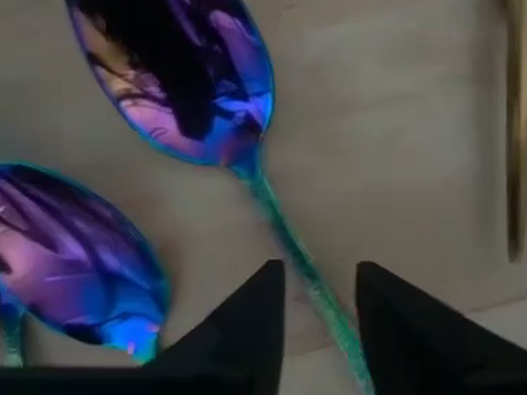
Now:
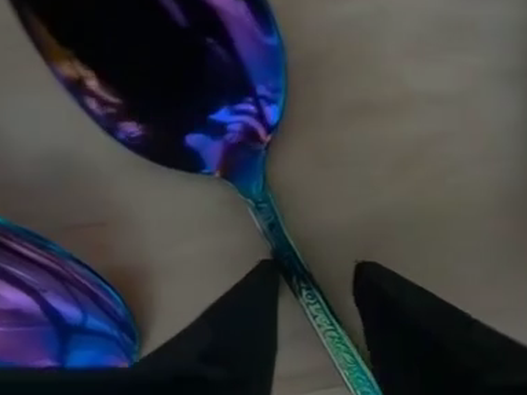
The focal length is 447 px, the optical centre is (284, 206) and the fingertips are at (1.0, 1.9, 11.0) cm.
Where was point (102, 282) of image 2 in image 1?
[145, 242]
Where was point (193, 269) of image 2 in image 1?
[212, 241]
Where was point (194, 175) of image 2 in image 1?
[204, 165]
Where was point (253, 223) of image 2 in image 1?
[255, 203]
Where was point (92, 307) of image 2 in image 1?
[141, 263]
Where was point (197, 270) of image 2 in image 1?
[215, 242]
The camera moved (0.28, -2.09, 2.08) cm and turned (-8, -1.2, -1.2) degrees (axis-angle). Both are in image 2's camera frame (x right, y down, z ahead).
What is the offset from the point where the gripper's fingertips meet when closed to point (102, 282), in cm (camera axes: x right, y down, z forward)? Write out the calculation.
In image 1: (145, 242)
Lens distortion: small
Corrected for the turn = (145, 242) rotated by (8, 1.2, 1.2) degrees = (155, 177)
Disparity in y = 177 − 282 = -105 px
Pixels from centre = 177 − 206 = -29 px
Depth = (focal length × move down − pixels from centre × move ahead) ÷ disparity = (447 × (-2.09) − (-29) × 2.08) ÷ (-105) = (-934.23 − (-60.32)) ÷ (-105) = -873.91 ÷ (-105) = 8.3 cm
Right of the camera = (x − centre x) × depth ÷ focal length = (102 − 284) × 8.3 ÷ 447 = -3.4 cm
Down from the camera = (y − centre y) × depth ÷ focal length = (282 − 206) × 8.3 ÷ 447 = 1.4 cm
Offset = (right, down, depth) − fingertips = (-3.4, 1.4, 8.3) − (1.0, 1.9, 11.0) = (-4.4, -0.5, -2.7) cm
Is that point where the fingertips would close? maybe
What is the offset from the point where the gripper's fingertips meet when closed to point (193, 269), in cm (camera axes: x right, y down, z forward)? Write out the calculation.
In image 1: (212, 241)
Lens distortion: small
Corrected for the turn = (212, 241) rotated by (8, 1.2, 1.2) degrees = (222, 177)
Disparity in y = 177 − 269 = -92 px
Pixels from centre = 177 − 206 = -29 px
Depth = (focal length × move down − pixels from centre × move ahead) ÷ disparity = (447 × (-2.09) − (-29) × 2.08) ÷ (-92) = (-934.23 − (-60.32)) ÷ (-92) = -873.91 ÷ (-92) = 9.5 cm
Right of the camera = (x − centre x) × depth ÷ focal length = (193 − 284) × 9.5 ÷ 447 = -1.9 cm
Down from the camera = (y − centre y) × depth ÷ focal length = (269 − 206) × 9.5 ÷ 447 = 1.3 cm
Offset = (right, down, depth) − fingertips = (-1.9, 1.3, 9.5) − (1.0, 1.9, 11.0) = (-2.9, -0.6, -1.5) cm
Is that point where the fingertips would close? maybe
